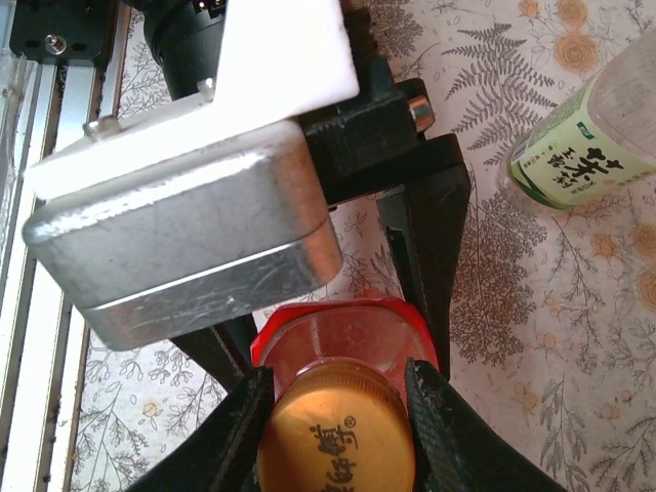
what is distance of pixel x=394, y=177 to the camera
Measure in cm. Close to 11.8 centimeters.
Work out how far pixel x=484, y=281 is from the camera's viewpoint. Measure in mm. 309 millimeters or so.
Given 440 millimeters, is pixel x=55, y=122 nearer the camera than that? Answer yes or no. Yes
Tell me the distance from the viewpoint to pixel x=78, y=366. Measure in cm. The depth is 27.8 centimeters.
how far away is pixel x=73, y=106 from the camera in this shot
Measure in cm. 31.0 centimeters or so.
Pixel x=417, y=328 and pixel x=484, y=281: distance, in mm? Around 204 millimeters, point to point.
